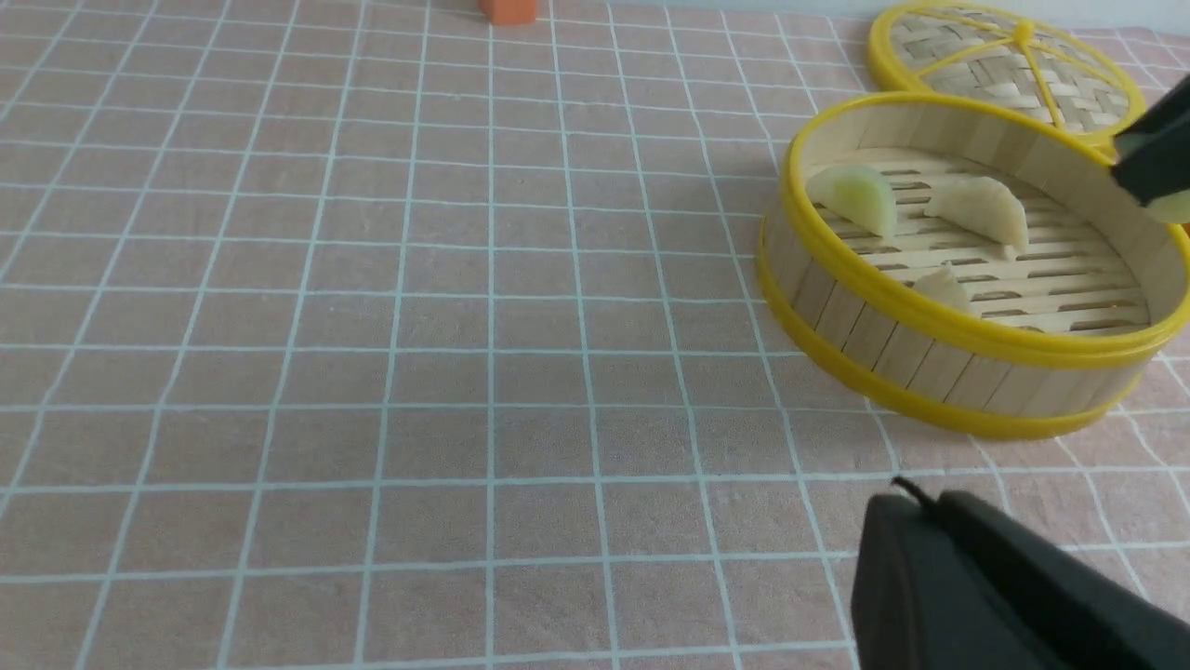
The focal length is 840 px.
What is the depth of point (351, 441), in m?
0.378
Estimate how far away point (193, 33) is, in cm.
59.9
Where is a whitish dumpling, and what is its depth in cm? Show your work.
Pixel: (849, 189)
Endpoints: (818, 172), (895, 213)
Apparent size = √((895 − 818)² + (213 − 172)²) = 87 px
Physical size ≈ 5.0 cm
Depth = focal length × physical size ÷ apparent size = 840 × 5.0 ÷ 87 = 48.3 cm
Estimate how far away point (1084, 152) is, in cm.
50.6
